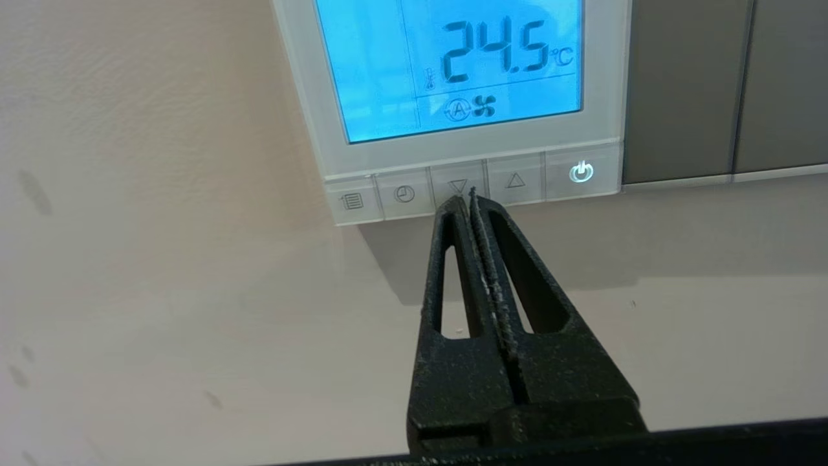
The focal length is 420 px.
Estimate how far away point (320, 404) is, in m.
0.19
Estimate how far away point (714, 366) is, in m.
0.16
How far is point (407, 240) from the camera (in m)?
0.15
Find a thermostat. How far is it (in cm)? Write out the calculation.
Location: (461, 91)
Edge pixels: (303, 112), (624, 112)
Size in the image = 624 - 303 = 321 px
Actual size: about 8.4 cm
Depth = focal length * actual size / size in the image = 420 * 8.4 / 321 = 11.0 cm
